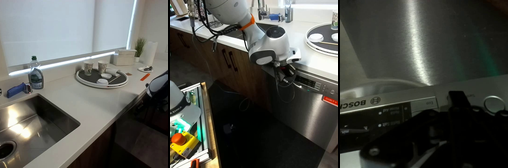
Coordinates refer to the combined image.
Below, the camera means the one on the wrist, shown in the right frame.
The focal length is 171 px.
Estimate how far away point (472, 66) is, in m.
0.257
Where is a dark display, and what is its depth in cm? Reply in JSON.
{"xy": [355, 128], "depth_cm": 17.6}
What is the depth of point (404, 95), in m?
0.198
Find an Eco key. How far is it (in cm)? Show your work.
Position in the image: (423, 104)
Edge pixels: (410, 106), (436, 102)
Apparent span = sqrt((436 - 410)^2 + (106 - 102)^2) = 26 px
True span ≈ 2.8 cm
Distance = focal length * true span / apparent span = 171 * 2.8 / 26 = 18.4 cm
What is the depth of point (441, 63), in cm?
27.1
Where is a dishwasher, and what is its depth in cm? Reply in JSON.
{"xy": [386, 41], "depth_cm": 35.4}
